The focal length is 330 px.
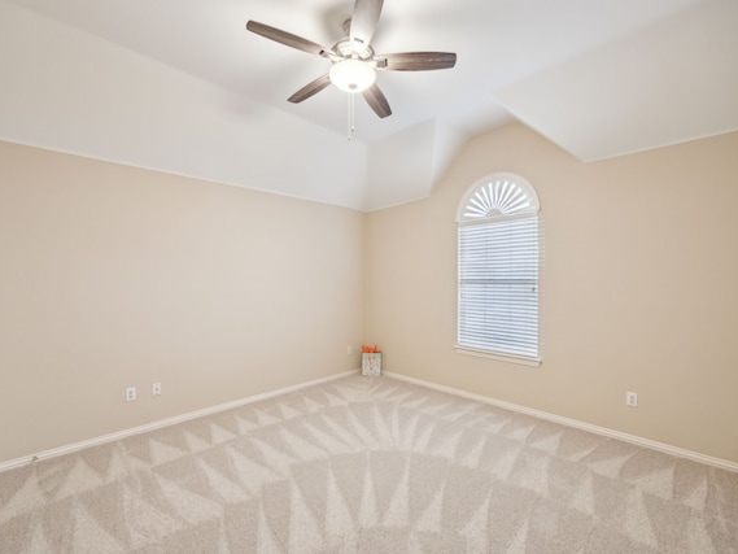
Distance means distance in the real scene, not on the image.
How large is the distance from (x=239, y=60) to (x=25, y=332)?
2623 mm

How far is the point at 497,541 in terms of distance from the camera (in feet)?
5.75

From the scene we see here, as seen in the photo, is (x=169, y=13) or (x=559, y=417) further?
(x=559, y=417)

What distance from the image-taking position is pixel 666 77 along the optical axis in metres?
2.30

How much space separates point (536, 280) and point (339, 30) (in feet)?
9.12

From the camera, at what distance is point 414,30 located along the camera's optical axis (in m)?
2.22

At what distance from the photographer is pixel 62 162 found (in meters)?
2.69

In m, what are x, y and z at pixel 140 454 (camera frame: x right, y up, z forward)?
(-1.81, -1.40, 2.64)

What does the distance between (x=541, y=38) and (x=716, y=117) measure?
141cm

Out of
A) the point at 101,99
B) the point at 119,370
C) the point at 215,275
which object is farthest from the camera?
the point at 215,275

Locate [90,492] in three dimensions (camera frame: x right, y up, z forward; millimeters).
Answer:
(-1807, -1394, 2166)

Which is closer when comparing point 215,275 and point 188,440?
point 188,440

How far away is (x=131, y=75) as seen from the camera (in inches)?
97.8

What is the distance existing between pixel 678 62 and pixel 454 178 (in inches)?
82.8

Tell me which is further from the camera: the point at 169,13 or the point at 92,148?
the point at 92,148

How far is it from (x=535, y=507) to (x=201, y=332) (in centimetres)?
319

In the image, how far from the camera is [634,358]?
281cm

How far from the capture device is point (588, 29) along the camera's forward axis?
7.08 ft

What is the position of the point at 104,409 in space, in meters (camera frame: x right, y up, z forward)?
(-2.27, -1.13, 2.87)

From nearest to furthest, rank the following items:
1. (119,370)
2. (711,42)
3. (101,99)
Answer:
1. (711,42)
2. (101,99)
3. (119,370)

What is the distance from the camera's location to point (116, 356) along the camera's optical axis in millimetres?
2936

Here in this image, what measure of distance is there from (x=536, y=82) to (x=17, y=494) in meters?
4.70

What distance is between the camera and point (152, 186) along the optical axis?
10.3 ft
